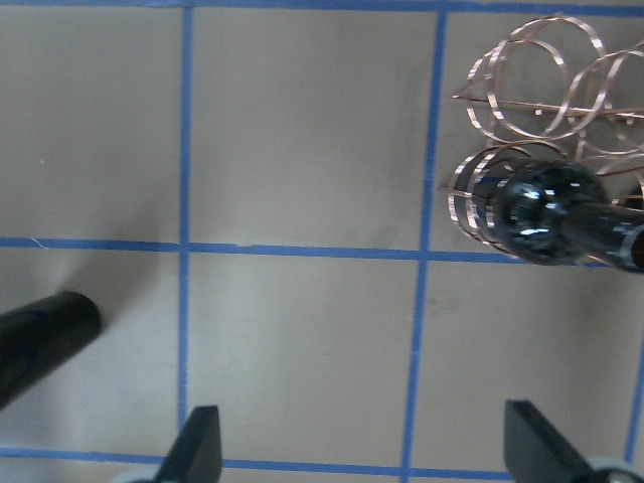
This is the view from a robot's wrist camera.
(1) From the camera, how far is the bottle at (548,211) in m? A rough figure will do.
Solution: 0.28
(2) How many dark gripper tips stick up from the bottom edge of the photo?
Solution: Two dark gripper tips are visible at the bottom edge.
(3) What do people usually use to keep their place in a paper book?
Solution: A bookmark
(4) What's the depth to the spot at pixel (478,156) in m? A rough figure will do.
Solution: 0.41
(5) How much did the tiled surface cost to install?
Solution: The photo can't tell us what the tiled surface cost.
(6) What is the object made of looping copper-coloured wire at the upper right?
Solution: It is a wire rack.
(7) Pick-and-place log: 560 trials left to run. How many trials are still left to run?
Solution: There are 560 trials left to run.
